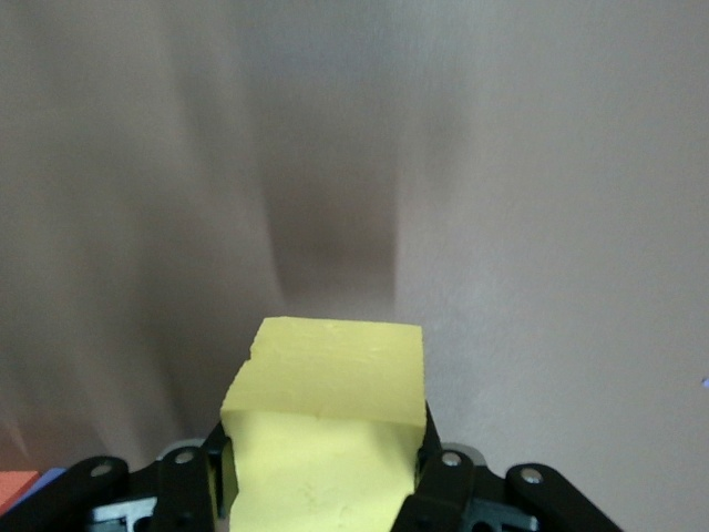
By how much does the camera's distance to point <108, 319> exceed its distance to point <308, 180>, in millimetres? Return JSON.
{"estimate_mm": 42}
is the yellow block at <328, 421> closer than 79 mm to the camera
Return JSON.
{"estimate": false}
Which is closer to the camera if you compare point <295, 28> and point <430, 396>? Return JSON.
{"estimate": "point <295, 28>"}
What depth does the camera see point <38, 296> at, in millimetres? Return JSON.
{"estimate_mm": 275}
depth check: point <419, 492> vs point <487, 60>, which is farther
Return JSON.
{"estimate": "point <487, 60>"}
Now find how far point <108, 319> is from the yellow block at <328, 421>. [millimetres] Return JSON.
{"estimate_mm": 218}
